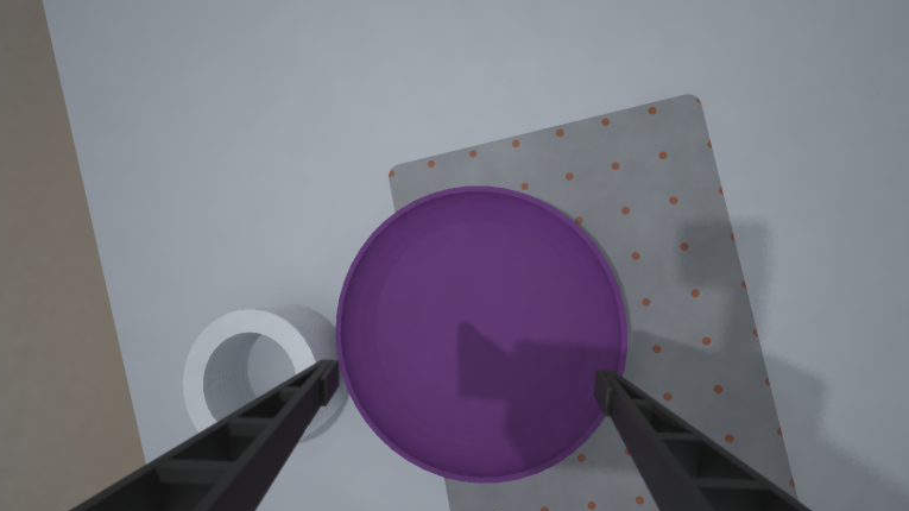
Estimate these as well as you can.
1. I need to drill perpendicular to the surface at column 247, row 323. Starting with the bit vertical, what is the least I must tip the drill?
Approx. 0 deg
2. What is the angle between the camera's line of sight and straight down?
Approx. 12 deg
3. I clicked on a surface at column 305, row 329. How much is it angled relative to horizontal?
Approx. 89 deg
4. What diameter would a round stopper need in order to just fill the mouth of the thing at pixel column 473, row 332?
Approx. 20.6 cm
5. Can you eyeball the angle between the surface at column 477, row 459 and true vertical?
Approx. 51 deg
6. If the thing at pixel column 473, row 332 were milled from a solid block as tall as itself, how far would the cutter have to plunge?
Approx. 1.9 cm
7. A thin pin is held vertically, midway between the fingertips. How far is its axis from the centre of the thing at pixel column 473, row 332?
Approx. 1.8 cm
